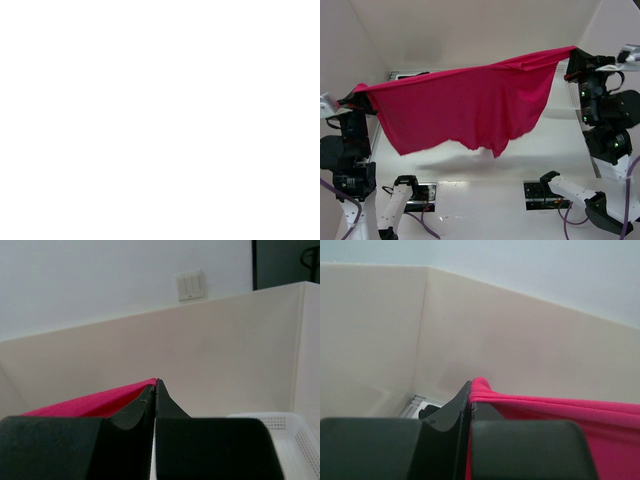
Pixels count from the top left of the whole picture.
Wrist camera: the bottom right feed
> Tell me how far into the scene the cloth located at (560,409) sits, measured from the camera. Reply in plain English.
The cloth located at (560,409) lies at roughly 10.9 centimetres from the camera.
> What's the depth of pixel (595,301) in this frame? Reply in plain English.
Pixel (595,301) has a depth from the camera of 66.5 centimetres.
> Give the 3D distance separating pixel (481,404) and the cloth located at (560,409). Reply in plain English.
The distance of pixel (481,404) from the cloth located at (560,409) is about 4.6 centimetres.
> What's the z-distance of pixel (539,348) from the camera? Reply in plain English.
Pixel (539,348) has a depth from the camera of 72.3 centimetres.
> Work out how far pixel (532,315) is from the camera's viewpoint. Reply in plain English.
Along the camera's viewing axis, pixel (532,315) is 67.5 centimetres out.
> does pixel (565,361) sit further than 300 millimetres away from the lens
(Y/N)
Y
